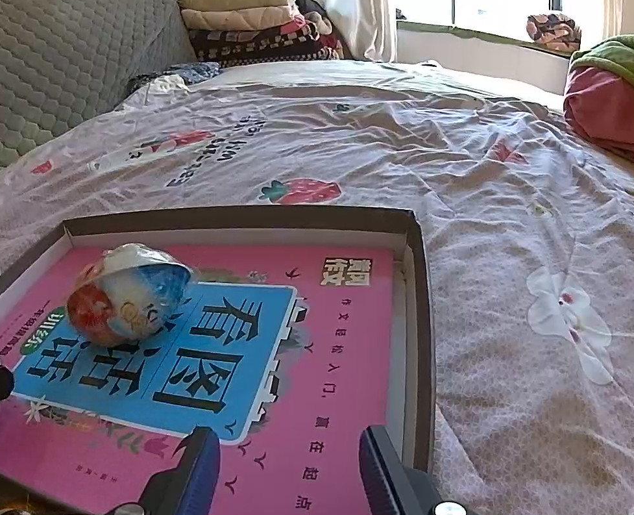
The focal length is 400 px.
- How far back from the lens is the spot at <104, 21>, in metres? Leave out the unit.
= 1.037
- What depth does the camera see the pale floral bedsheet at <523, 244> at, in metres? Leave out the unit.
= 0.290
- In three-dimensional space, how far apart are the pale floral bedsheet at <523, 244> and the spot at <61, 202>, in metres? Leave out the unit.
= 0.483
